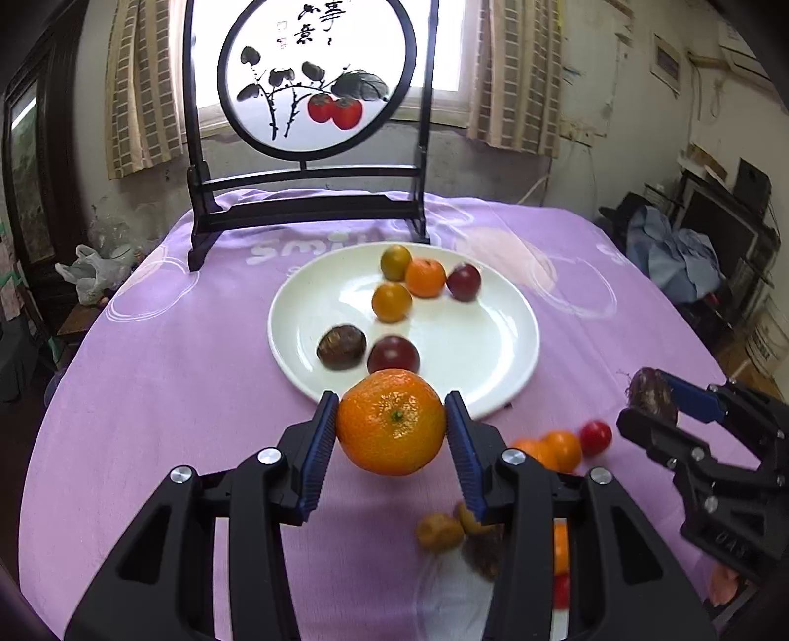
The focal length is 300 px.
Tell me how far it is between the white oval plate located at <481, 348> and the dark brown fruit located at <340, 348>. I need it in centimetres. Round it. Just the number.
13
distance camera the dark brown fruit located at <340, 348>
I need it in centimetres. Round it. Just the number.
24
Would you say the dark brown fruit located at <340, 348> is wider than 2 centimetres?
Yes
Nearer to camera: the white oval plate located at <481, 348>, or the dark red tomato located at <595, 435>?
dark red tomato
